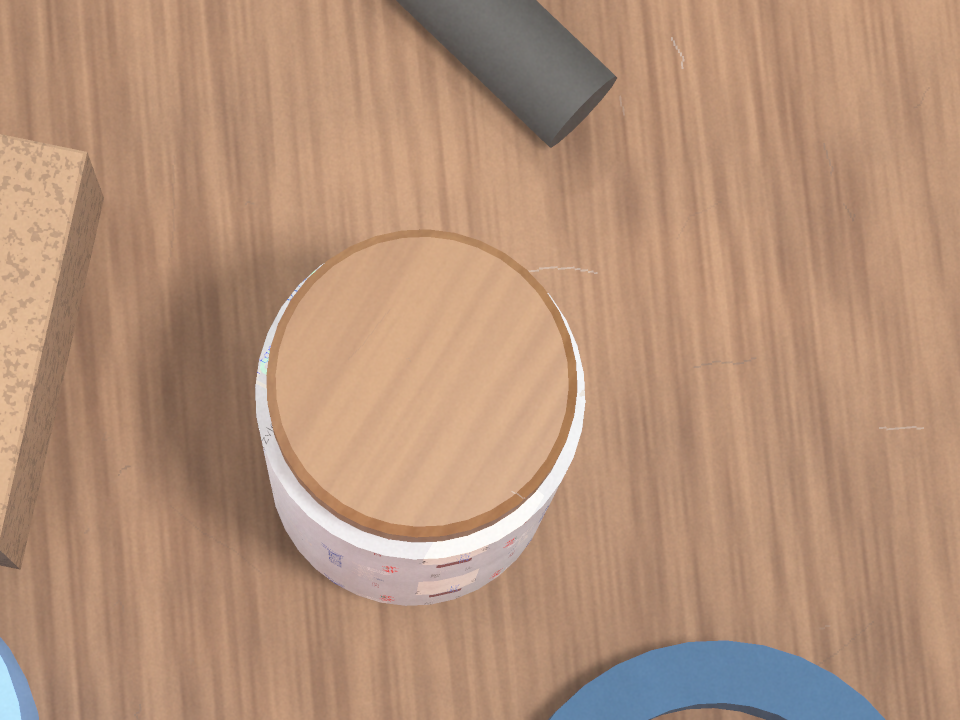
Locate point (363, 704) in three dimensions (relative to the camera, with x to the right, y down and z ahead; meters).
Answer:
(-0.029, 0.085, 0.824)

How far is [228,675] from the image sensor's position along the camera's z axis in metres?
0.823

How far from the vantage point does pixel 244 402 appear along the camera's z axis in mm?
834

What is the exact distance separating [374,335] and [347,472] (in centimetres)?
2.9

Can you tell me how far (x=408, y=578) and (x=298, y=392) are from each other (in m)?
0.077

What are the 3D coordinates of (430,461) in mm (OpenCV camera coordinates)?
(-10, 21, 688)

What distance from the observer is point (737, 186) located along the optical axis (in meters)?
0.848

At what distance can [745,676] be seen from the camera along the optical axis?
0.804 m

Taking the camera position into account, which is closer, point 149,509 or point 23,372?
point 23,372

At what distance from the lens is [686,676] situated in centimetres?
80.4

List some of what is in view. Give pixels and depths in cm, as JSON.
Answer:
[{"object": "jar", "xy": [417, 414], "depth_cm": 69.0}]

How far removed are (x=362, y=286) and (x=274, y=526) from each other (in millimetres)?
150

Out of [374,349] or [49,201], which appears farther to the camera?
[49,201]

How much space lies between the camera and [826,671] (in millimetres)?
805

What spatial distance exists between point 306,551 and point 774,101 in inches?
6.71

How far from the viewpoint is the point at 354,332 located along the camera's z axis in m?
0.692

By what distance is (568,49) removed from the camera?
827 millimetres
